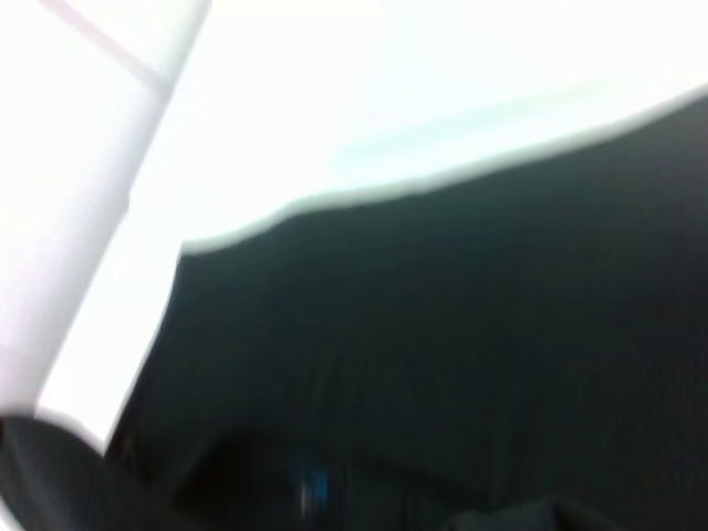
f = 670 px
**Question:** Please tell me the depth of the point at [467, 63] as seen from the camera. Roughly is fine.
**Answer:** 20 inches

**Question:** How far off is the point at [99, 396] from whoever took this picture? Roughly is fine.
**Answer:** 27 inches

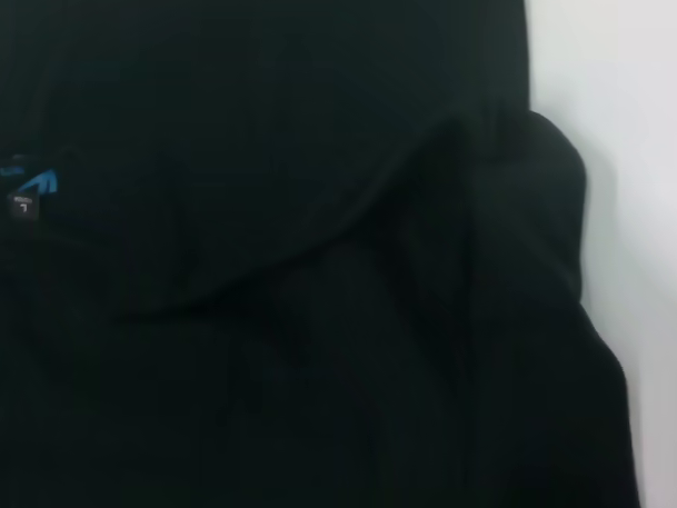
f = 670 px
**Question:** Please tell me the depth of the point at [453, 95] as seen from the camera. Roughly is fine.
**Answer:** 12 inches

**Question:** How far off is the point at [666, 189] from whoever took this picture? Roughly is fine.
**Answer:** 9 inches

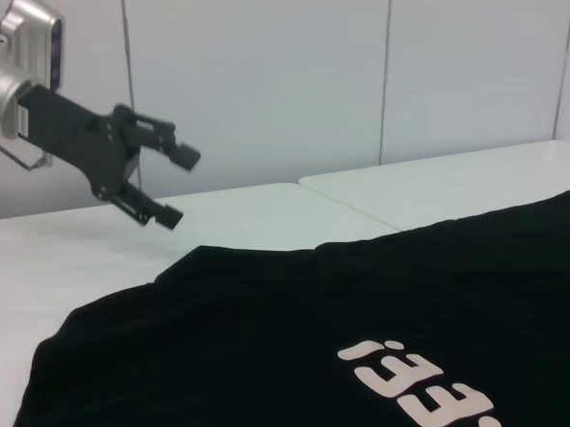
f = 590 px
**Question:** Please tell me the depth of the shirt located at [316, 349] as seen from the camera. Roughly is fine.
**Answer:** 16 inches

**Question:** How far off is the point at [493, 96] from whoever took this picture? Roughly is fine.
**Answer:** 41 inches

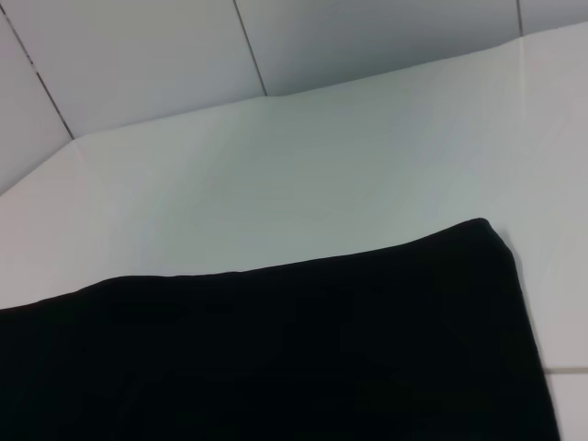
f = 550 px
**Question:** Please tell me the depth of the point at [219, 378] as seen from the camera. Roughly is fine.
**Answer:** 15 inches

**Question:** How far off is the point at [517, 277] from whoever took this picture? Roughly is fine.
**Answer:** 15 inches

